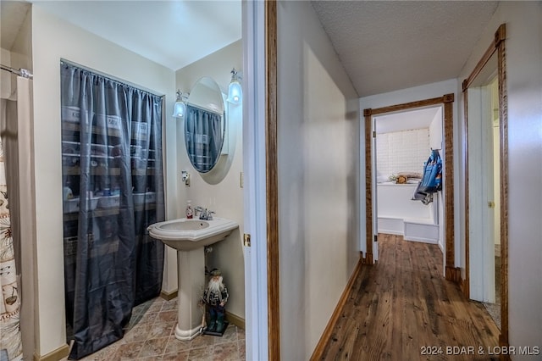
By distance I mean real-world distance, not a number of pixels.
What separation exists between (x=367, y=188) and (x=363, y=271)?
3.58ft

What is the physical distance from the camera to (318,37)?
61.6 inches

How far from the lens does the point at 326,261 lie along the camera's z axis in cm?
168

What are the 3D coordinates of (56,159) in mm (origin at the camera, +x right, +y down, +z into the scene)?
(-1510, -146, 1579)

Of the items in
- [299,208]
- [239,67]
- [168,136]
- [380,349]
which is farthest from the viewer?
[168,136]

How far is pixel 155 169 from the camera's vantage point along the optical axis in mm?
2211

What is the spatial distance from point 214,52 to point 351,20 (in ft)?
3.86

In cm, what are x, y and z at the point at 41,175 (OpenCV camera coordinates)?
(-153, -3, 150)

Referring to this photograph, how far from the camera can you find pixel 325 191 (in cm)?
165

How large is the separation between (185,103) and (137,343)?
6.76ft

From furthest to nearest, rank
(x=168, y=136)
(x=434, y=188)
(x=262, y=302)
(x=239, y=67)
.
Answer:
(x=434, y=188)
(x=168, y=136)
(x=239, y=67)
(x=262, y=302)

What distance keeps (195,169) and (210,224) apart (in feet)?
2.07

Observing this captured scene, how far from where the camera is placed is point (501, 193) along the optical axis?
4.62ft

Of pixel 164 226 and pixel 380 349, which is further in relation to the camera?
pixel 164 226

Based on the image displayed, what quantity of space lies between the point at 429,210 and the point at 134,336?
4.95m

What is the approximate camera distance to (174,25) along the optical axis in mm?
1697

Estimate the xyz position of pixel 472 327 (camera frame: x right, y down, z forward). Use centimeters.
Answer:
(158, 115, 176)

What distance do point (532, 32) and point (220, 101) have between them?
6.34ft

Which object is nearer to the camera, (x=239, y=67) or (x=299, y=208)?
(x=299, y=208)

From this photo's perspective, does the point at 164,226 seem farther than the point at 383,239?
No

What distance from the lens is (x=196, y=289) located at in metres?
1.80

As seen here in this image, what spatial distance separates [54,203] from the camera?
156 centimetres

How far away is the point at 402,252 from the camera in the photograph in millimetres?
3561
